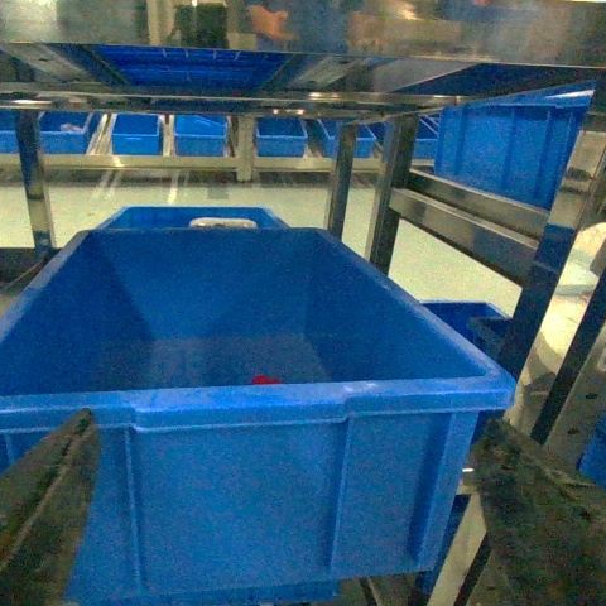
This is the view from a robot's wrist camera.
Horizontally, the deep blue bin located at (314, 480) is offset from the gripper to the right.
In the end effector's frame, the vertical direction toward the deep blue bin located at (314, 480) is down.
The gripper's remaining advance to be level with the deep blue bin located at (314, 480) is 14.8 cm.
